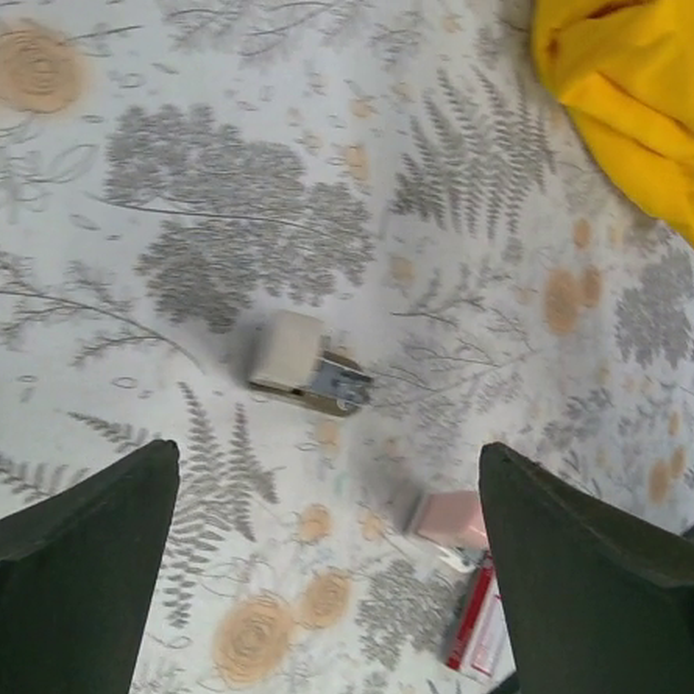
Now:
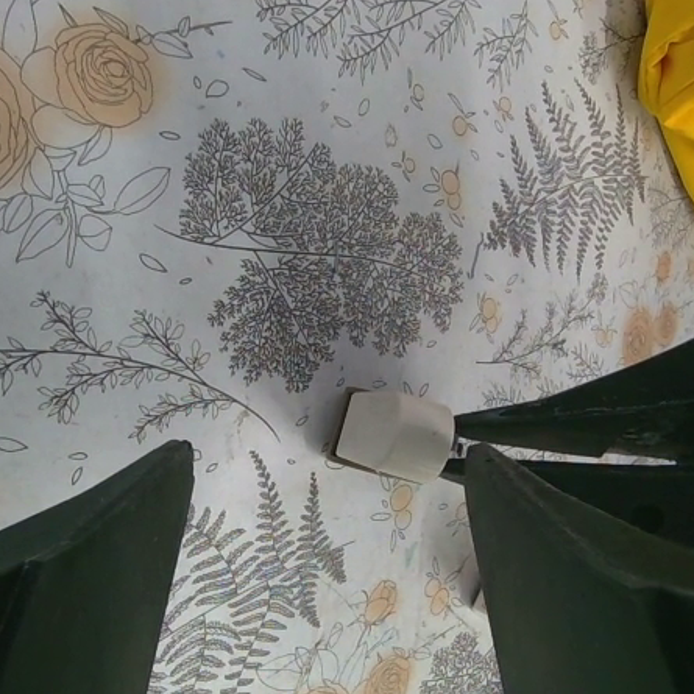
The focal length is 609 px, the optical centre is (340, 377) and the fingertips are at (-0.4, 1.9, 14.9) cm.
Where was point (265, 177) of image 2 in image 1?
[179, 152]
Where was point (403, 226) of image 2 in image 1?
[311, 194]
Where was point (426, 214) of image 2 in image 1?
[332, 184]
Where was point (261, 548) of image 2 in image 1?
[194, 466]
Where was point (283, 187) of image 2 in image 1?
[195, 161]
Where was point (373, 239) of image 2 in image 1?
[283, 205]
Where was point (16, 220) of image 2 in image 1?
out of view
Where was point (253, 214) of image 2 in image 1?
[170, 183]
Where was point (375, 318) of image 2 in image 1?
[289, 273]
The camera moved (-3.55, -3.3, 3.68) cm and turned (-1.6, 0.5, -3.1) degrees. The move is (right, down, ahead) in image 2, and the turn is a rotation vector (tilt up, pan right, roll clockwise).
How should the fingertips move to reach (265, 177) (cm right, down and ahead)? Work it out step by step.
Same point in image 1: (179, 152)
Lens distortion: small
Without the rotation = (179, 152) rotated by (1.6, -0.5, 3.1) degrees = (185, 123)
Shift in x = 185 - 265 = -80 px
Pixels from centre = 185 - 340 = -155 px
Depth = (focal length * move right - pixels from centre * move ahead) / shift = (609 * (-3.55) - (-155) * 3.68) / (-80) = (-2161.95 - (-570.4)) / (-80) = -1591.55 / (-80) = 19.9 cm
Right of the camera = (x - centre x) * depth / focal length = (265 - 340) * 19.9 / 609 = -2.5 cm
Down from the camera = (y - centre y) * depth / focal length = (177 - 377) * 19.9 / 609 = -6.5 cm
From the fingertips = (right, down, depth) - fingertips = (-2.5, -6.5, 19.9) - (-0.4, 1.9, 14.9) = (-2.1, -8.4, 5.0) cm
Between the fingers? no
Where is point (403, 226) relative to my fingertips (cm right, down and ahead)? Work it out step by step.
Same point in image 1: (311, 194)
Lens distortion: small
Without the rotation = (311, 194) rotated by (1.6, -0.5, 3.1) degrees = (316, 174)
Shift in x = 316 - 403 = -87 px
Pixels from centre = 316 - 340 = -24 px
Depth = (focal length * move right - pixels from centre * move ahead) / shift = (609 * (-3.55) - (-24) * 3.68) / (-87) = (-2161.95 - (-88.32)) / (-87) = -2073.63 / (-87) = 23.8 cm
Right of the camera = (x - centre x) * depth / focal length = (403 - 340) * 23.8 / 609 = 2.5 cm
Down from the camera = (y - centre y) * depth / focal length = (226 - 377) * 23.8 / 609 = -5.9 cm
From the fingertips = (right, down, depth) - fingertips = (2.5, -5.9, 23.8) - (-0.4, 1.9, 14.9) = (2.9, -7.8, 8.9) cm
Between the fingers? no
